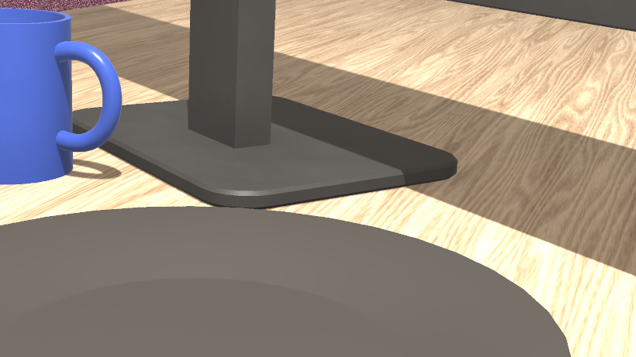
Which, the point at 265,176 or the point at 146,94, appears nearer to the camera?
the point at 265,176

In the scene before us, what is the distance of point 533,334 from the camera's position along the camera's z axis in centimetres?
34.9

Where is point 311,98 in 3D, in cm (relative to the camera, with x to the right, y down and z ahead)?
(-0.5, -6.3, 81.0)

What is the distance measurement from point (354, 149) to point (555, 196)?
121 millimetres

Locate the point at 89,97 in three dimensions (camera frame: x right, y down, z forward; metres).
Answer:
(-0.170, -0.060, 0.769)

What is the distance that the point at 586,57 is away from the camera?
1.106 metres

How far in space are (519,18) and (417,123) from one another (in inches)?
29.93

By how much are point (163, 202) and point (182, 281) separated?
0.395ft

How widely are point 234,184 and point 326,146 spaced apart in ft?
0.338

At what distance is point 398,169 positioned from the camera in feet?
1.889

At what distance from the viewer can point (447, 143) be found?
68.6cm

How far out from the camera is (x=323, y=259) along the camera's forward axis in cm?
42.7

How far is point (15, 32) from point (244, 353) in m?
0.253

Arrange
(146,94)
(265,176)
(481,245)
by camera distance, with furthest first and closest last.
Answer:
(146,94) > (265,176) > (481,245)

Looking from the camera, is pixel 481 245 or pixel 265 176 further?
pixel 265 176

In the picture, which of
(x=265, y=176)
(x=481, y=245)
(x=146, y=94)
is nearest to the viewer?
(x=481, y=245)

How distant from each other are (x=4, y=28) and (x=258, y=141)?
162 mm

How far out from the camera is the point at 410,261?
41.8 cm

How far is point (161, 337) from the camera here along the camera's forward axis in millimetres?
361

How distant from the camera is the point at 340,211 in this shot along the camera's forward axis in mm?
527

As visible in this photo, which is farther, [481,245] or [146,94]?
[146,94]

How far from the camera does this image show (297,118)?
68.9 cm

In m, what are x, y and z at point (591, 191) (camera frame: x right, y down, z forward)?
(0.156, 0.008, 0.589)
